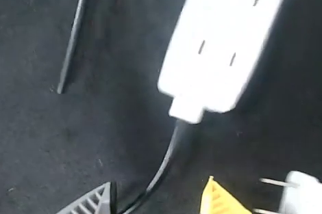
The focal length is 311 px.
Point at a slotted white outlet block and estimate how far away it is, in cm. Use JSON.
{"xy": [222, 42], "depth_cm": 11.2}
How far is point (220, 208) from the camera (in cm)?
11.0
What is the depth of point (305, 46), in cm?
12.7
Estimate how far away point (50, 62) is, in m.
0.138
